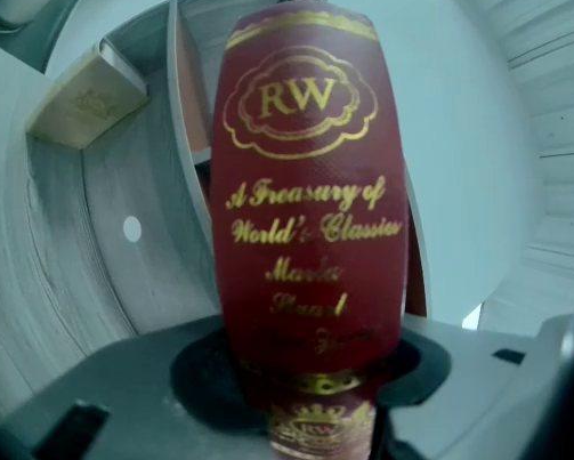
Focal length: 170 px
**Is the camera closer to point (190,188) than to point (163,217)? Write 1 for yes and 0 for no.**
1

**Is the camera closer to point (190,343) than to point (455,132)? Write 1 for yes and 0 for no.**
1

**Is the camera closer to point (186,154) than to point (431,208)? Write 1 for yes and 0 for no.**
1

